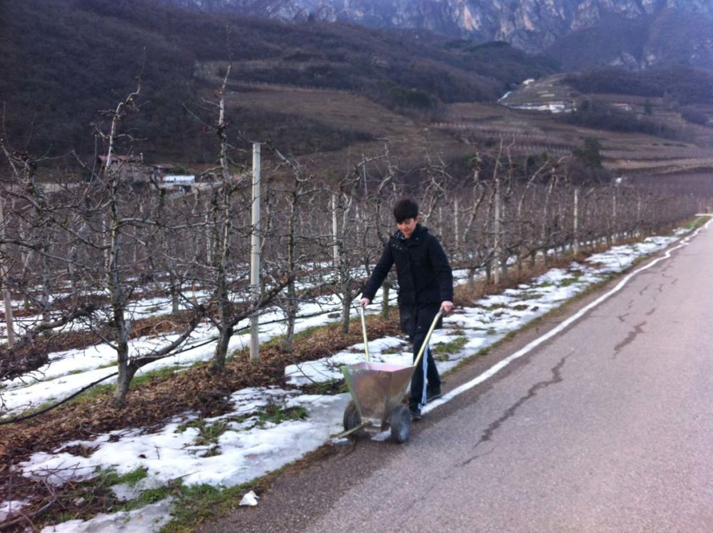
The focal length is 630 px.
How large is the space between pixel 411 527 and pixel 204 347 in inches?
245

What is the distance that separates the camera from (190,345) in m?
9.73

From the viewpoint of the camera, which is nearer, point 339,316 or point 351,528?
point 351,528

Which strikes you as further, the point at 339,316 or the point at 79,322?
the point at 339,316

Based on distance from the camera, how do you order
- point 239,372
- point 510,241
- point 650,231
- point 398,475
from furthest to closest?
point 650,231
point 510,241
point 239,372
point 398,475

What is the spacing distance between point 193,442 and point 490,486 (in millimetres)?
2328

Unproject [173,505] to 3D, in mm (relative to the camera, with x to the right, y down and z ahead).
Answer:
(-1158, 1513, 3984)

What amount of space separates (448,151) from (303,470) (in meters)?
52.5

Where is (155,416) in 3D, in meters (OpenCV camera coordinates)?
(-1.79, 1.34, 5.60)

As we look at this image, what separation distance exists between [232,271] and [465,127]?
239 feet

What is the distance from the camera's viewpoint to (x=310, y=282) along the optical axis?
8.87 metres

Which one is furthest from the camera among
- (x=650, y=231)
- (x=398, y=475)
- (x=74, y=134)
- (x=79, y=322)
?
(x=650, y=231)

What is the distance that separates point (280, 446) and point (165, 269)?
8.24 ft

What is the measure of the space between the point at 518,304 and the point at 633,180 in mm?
44537

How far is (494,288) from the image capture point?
15211 mm

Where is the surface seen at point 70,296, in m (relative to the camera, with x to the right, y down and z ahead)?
(-3.05, 0.32, 6.71)

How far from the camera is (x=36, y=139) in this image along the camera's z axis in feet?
79.9

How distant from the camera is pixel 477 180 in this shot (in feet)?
52.2

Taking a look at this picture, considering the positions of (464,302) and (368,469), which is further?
(464,302)

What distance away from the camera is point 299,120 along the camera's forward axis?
62062 millimetres

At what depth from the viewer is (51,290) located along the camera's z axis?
258 inches

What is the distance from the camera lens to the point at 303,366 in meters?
7.45

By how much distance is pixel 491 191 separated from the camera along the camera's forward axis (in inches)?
648
